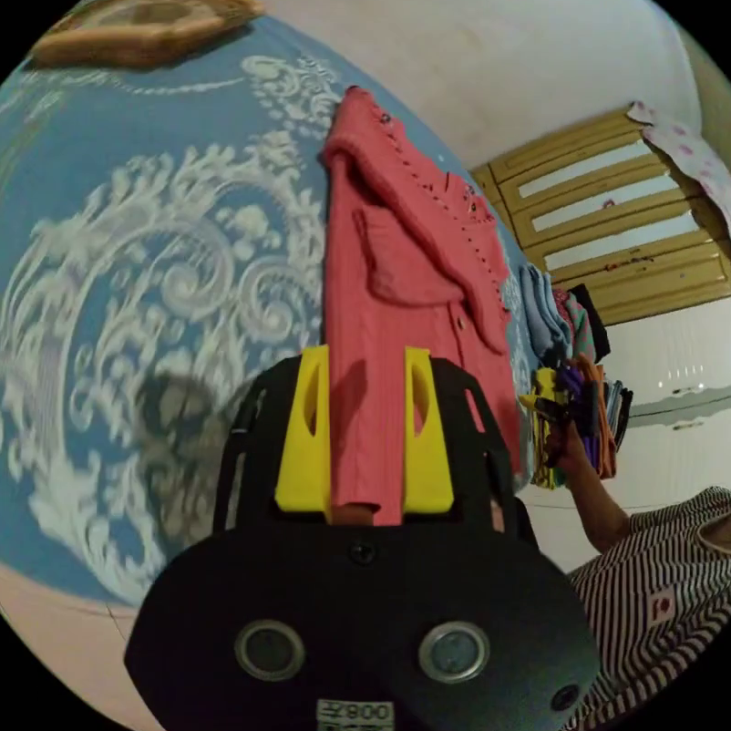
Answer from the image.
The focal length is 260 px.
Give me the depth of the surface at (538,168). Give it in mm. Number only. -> 2089
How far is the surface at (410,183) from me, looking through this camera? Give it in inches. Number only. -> 16.7
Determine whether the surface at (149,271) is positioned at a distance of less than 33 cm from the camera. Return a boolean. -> true
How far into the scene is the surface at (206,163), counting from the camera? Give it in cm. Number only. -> 23.8
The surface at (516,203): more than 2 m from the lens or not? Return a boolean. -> true
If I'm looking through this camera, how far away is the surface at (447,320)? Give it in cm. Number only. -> 52.6
